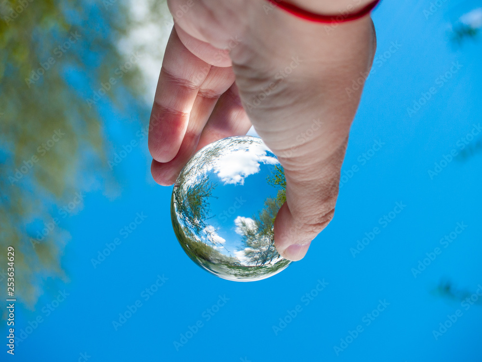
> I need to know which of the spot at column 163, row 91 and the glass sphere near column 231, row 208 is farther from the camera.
the spot at column 163, row 91
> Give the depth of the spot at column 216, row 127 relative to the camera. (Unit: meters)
0.284 meters
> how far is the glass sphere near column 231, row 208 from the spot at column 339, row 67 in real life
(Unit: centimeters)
7.1 centimeters
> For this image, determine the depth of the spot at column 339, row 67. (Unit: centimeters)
16.8 centimeters
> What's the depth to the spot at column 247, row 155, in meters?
0.214 meters
